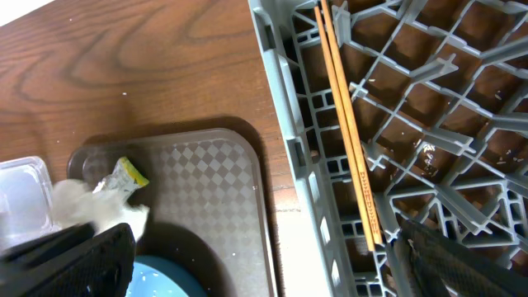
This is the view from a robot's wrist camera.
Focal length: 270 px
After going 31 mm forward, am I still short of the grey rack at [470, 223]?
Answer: Yes
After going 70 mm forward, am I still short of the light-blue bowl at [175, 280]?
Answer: Yes
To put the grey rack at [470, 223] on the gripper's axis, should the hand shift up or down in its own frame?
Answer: Down
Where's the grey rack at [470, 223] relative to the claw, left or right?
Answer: Right
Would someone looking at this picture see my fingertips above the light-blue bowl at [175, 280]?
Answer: Yes
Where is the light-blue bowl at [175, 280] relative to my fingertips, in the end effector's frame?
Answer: 4.0 in to the left, 7.9 in down and 5.7 in forward
